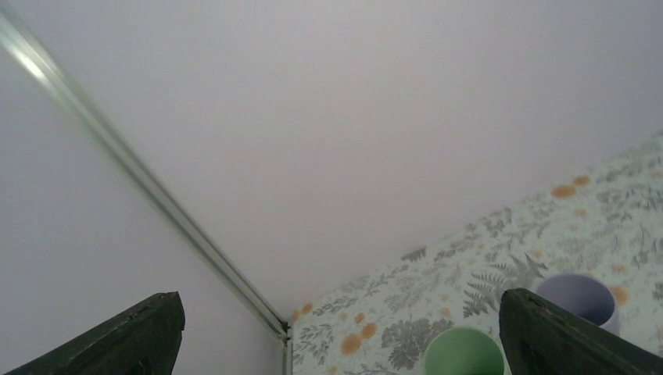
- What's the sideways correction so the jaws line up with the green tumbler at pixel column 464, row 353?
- right: 15.0 centimeters
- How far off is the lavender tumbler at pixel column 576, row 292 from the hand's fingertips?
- 43.2 centimeters
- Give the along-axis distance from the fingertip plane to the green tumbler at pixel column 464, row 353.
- 20.6 centimeters
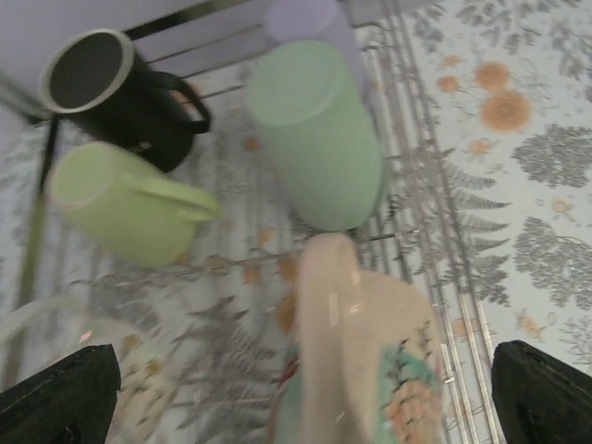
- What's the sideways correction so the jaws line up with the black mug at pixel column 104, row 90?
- left: 15.1 centimeters
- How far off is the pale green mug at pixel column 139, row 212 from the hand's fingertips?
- 24.2 centimeters
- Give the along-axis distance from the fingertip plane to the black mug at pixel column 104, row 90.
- 24.4 centimeters
